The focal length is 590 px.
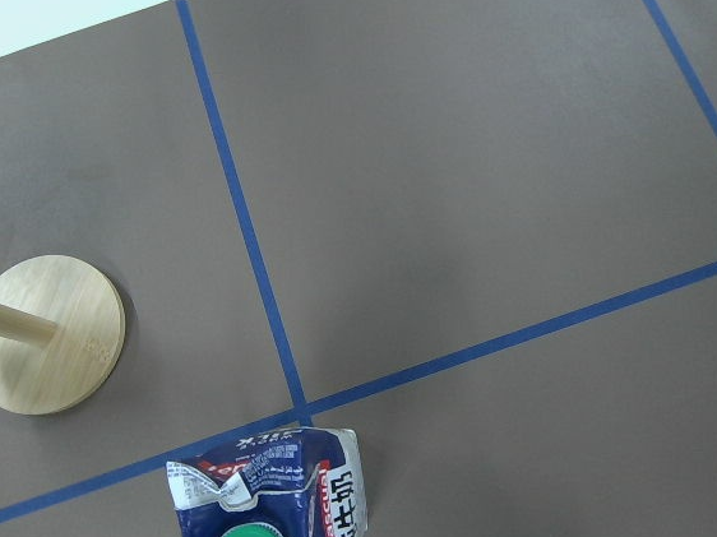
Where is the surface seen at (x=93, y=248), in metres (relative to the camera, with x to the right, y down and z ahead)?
(-0.223, -0.017, 0.504)

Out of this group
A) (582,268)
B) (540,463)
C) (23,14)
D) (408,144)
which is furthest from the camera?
(23,14)

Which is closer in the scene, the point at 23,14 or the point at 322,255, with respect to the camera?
the point at 322,255

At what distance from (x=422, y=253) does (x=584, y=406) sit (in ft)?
0.559

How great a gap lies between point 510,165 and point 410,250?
11.2 cm

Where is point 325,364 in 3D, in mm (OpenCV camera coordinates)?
(-25, 75, 464)

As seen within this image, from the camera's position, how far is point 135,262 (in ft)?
1.634

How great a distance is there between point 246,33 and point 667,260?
41.3cm

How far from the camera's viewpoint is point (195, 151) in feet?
1.711

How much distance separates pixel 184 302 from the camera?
0.486 meters

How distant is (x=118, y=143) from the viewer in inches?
20.82

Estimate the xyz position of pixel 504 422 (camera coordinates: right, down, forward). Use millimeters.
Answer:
(110, 116, 443)

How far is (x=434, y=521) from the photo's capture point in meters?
0.428

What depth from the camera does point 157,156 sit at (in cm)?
52.3

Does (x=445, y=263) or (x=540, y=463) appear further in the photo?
(x=445, y=263)

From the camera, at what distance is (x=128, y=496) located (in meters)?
0.448

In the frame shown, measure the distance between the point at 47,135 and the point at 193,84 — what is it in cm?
13.7

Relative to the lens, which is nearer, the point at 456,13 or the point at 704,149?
the point at 704,149

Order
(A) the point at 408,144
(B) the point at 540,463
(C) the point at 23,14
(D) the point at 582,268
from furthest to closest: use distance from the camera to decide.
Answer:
1. (C) the point at 23,14
2. (A) the point at 408,144
3. (D) the point at 582,268
4. (B) the point at 540,463

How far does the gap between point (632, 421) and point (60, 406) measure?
43.4 centimetres

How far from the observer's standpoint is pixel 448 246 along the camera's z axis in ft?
1.583

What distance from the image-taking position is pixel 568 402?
0.444m
